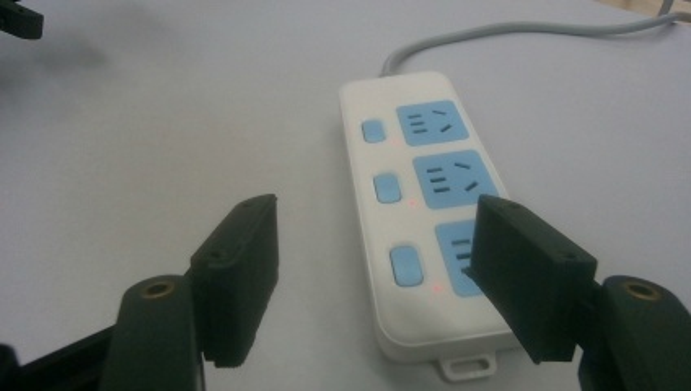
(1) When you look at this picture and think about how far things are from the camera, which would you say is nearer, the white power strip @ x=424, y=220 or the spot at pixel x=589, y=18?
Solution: The white power strip @ x=424, y=220 is closer to the camera.
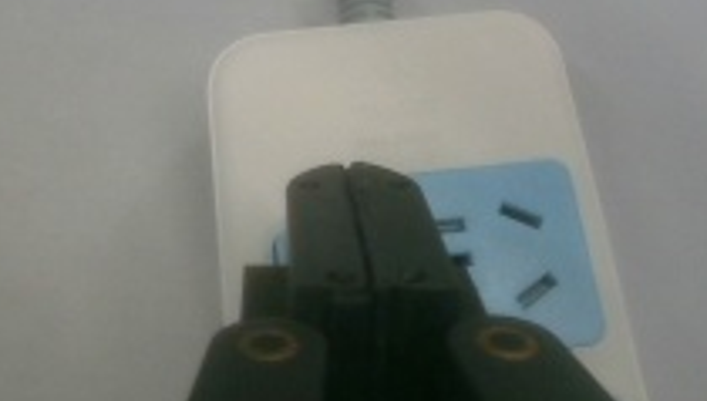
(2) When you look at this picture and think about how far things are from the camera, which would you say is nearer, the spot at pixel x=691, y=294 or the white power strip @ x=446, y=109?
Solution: The white power strip @ x=446, y=109 is closer to the camera.
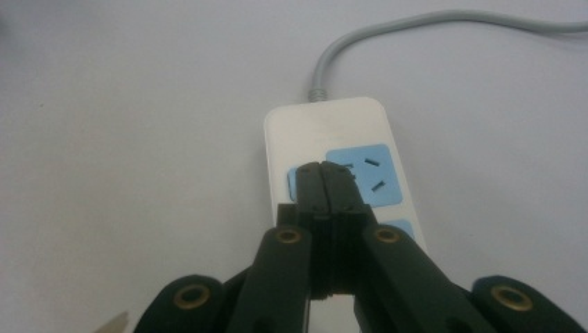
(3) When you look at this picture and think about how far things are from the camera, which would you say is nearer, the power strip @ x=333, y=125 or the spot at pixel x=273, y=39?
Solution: The power strip @ x=333, y=125 is closer to the camera.
